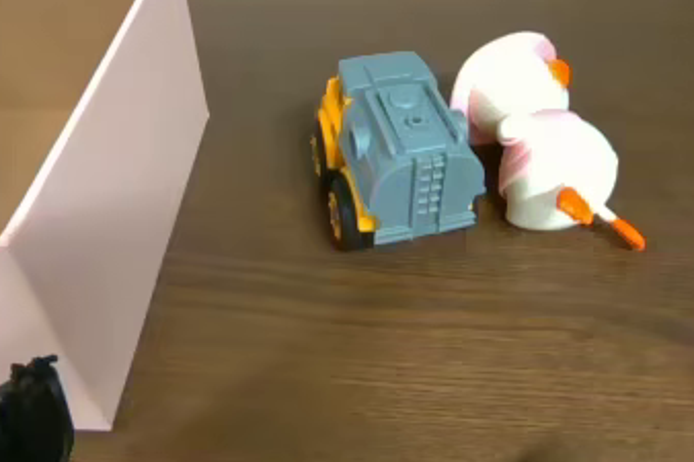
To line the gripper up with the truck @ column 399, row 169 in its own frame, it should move 0.2 cm right and 3.8 cm down.
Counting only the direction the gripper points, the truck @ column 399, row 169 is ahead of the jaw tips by 15.9 cm.
